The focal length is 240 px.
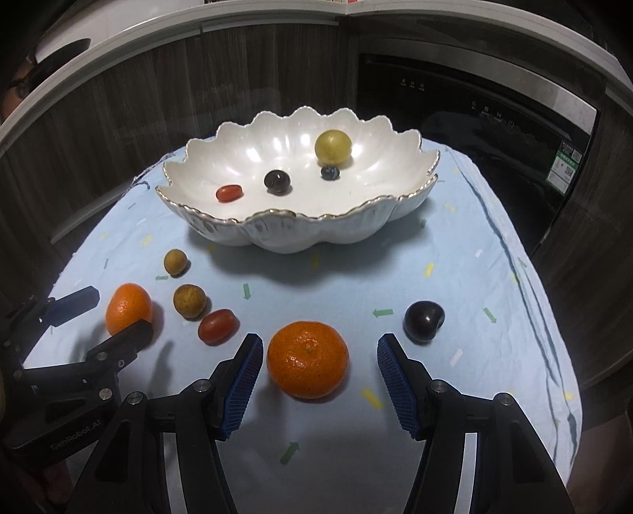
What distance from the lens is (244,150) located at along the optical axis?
301 mm

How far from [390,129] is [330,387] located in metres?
0.30

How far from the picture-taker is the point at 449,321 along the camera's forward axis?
0.16 meters

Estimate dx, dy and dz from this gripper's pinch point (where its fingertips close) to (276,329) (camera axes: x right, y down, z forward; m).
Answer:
(-0.029, 0.002, 0.032)

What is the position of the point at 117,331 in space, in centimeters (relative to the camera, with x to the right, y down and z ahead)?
(-14.3, 4.1, 12.7)

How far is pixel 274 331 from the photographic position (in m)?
0.16

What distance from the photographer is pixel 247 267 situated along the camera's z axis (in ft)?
0.65

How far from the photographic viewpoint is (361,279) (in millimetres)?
188

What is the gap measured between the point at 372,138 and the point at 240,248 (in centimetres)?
22.4

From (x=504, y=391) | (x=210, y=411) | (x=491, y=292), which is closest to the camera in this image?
(x=210, y=411)

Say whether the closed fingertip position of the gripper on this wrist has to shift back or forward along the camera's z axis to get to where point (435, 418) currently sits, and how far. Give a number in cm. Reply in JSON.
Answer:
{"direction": "back", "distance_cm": 6.8}

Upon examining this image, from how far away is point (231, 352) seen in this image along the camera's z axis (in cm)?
15.1

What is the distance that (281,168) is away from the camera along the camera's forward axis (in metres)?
0.31

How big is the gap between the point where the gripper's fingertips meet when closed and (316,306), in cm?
4.6

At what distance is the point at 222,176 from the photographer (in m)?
0.28

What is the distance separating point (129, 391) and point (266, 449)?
0.366 feet

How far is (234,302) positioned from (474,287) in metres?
0.20

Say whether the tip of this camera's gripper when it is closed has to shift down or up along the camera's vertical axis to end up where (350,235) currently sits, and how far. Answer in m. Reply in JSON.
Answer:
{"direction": "up", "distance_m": 0.062}

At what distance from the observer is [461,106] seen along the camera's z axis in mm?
329

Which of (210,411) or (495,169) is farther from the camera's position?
(495,169)

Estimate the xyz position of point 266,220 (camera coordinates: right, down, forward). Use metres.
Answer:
(-0.029, -0.030, 0.133)

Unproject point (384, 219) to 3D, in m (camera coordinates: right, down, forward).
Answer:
(0.045, -0.036, 0.157)

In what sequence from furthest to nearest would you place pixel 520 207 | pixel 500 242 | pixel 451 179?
pixel 520 207, pixel 451 179, pixel 500 242

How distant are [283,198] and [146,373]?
21.5cm

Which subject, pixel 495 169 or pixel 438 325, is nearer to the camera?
pixel 438 325

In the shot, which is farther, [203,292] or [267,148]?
[267,148]

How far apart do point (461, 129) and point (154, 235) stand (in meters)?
0.55
